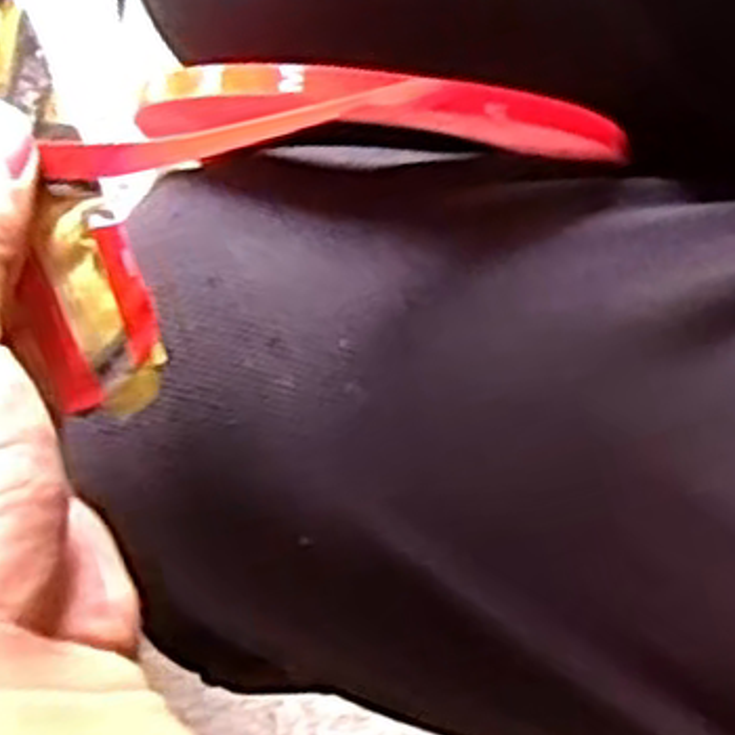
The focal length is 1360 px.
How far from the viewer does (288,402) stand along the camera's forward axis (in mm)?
313

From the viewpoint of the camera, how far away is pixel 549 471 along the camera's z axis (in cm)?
30.3

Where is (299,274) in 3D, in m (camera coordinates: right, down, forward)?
(-0.016, -0.022, 0.318)

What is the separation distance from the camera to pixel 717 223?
13.22 inches

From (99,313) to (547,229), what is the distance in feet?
0.355

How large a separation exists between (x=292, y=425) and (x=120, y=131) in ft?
2.423

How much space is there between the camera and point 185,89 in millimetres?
326

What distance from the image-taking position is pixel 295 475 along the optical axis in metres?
0.312

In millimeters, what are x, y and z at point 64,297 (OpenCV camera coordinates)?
(-61, -15, 284)

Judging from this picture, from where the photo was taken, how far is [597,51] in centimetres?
33.5

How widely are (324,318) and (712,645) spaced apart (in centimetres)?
11.4

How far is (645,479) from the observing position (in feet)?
0.985

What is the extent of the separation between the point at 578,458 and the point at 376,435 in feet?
0.149

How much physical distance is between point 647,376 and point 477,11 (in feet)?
0.333

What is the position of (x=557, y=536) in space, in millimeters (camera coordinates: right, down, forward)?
(42, 37, 301)

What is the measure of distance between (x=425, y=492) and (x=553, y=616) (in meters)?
0.039

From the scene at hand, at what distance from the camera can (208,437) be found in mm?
320

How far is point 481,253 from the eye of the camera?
31.9 cm
